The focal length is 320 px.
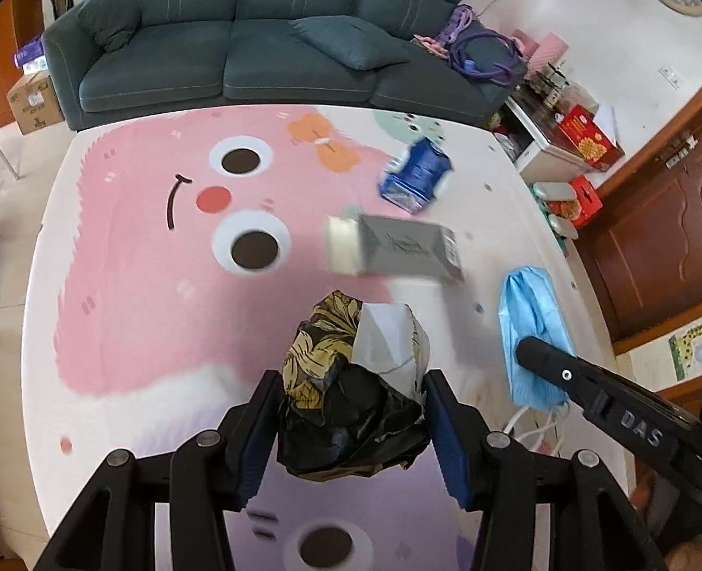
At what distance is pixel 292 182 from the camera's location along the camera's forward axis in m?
0.302

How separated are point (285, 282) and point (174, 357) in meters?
0.106

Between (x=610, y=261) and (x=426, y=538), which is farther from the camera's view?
(x=610, y=261)

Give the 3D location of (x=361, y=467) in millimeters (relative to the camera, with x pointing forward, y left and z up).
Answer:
(94, -4, -60)

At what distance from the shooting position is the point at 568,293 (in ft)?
1.196

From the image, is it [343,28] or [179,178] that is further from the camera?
[343,28]

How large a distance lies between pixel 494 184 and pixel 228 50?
3.625 ft

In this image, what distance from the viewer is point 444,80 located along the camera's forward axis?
3.738 ft

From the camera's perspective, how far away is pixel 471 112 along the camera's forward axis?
4.069ft

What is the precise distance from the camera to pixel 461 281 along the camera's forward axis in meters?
0.307

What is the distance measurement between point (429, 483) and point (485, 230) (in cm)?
28.2

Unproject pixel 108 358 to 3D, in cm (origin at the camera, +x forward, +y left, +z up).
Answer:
(18.4, 18.2, -5.3)

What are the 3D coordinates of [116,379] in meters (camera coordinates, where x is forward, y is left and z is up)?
(0.181, 0.172, -0.067)

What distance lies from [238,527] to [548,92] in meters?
2.239

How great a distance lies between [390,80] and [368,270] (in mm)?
1122

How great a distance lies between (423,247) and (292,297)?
12.6 centimetres

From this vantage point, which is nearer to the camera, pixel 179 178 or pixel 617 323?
pixel 179 178

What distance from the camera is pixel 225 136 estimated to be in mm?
307

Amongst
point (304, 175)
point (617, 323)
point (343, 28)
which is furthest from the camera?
point (617, 323)

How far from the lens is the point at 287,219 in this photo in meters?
0.281

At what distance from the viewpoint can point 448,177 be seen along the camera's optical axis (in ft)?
1.243

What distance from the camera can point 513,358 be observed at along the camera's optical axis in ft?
0.572

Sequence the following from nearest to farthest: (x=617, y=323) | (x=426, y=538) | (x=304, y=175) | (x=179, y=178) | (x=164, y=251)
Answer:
(x=426, y=538), (x=164, y=251), (x=179, y=178), (x=304, y=175), (x=617, y=323)
